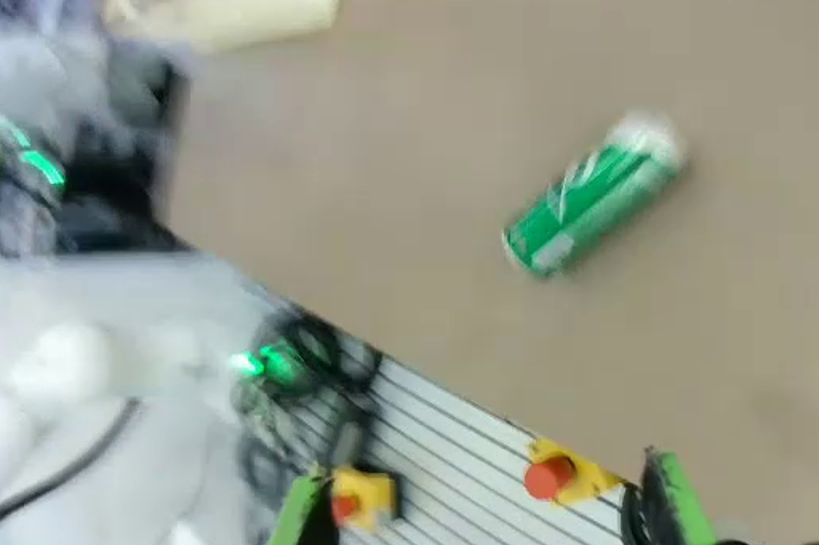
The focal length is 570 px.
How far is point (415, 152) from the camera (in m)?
0.518
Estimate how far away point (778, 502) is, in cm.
35.3
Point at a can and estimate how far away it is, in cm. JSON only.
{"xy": [594, 195], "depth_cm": 36.8}
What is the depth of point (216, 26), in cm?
62.1
